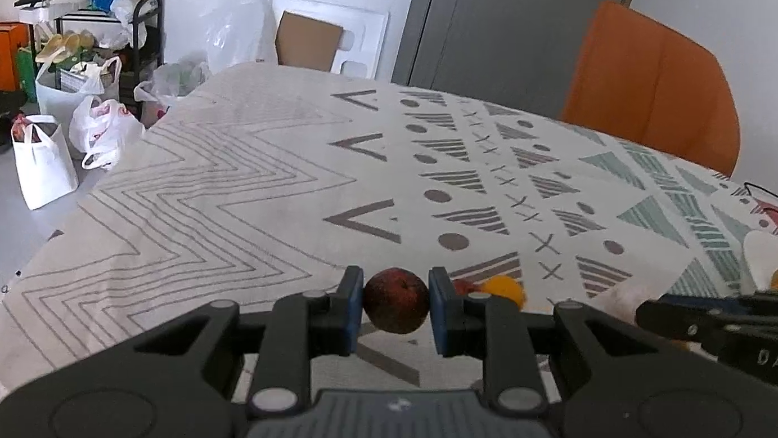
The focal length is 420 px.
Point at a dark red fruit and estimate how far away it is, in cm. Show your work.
Pixel: (395, 300)
Opposite edges: (391, 333), (401, 268)
Span in the image = √((401 − 391)² + (333 − 268)²) = 66 px
Real span ≈ 2.1 cm
Depth = focal length × real span / span in the image = 420 × 2.1 / 66 = 13.4 cm
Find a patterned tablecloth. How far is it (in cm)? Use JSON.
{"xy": [234, 185], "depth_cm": 24.0}
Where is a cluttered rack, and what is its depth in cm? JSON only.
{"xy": [88, 50], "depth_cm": 120.5}
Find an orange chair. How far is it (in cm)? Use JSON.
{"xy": [650, 84], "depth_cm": 69.2}
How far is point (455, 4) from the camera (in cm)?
147.4
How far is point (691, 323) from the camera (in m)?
0.150
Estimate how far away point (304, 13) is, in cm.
145.8
